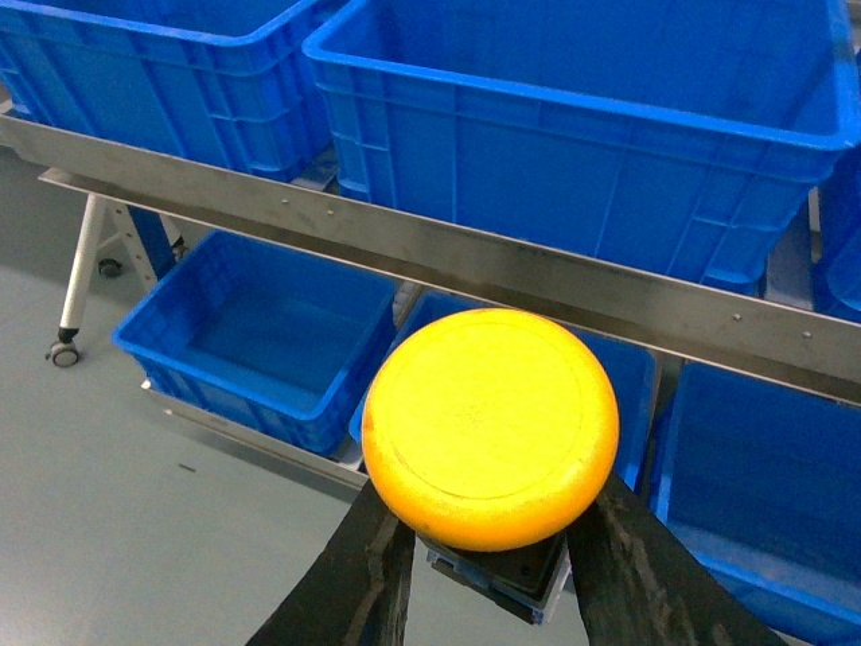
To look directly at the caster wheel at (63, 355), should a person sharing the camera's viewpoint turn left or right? left
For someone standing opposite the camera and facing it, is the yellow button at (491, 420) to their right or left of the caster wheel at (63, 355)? left
